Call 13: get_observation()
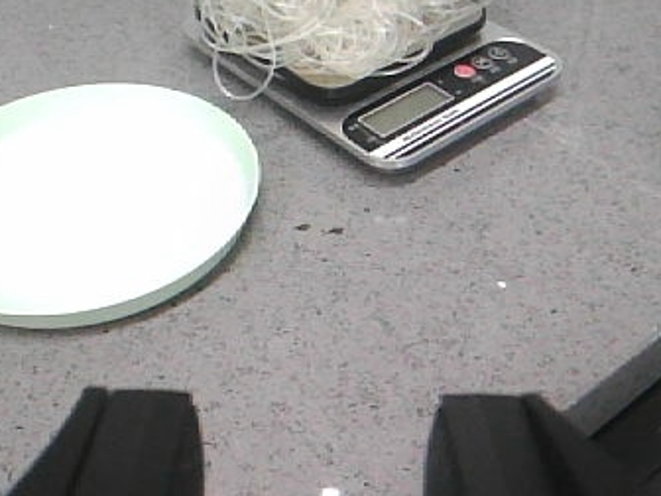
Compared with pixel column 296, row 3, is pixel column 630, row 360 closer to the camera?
yep
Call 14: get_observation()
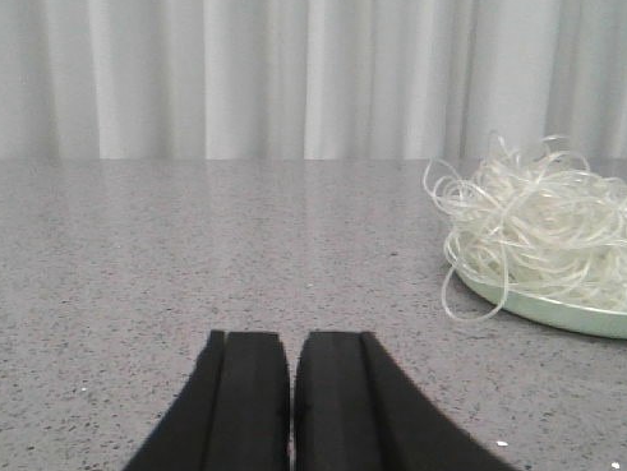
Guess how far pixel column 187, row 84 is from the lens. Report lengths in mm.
~773 mm
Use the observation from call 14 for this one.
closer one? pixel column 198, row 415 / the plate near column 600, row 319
pixel column 198, row 415
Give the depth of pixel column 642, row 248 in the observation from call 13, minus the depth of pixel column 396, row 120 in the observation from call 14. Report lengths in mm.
-334 mm
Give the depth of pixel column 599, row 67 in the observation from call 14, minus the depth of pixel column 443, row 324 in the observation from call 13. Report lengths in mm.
359 mm
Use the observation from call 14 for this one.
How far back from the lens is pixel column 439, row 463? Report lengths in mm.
~73 mm
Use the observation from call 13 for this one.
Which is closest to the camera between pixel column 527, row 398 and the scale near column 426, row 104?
pixel column 527, row 398
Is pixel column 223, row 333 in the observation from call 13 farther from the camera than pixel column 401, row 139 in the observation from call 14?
nope
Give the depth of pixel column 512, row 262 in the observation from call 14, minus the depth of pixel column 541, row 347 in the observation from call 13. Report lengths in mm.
-60 mm
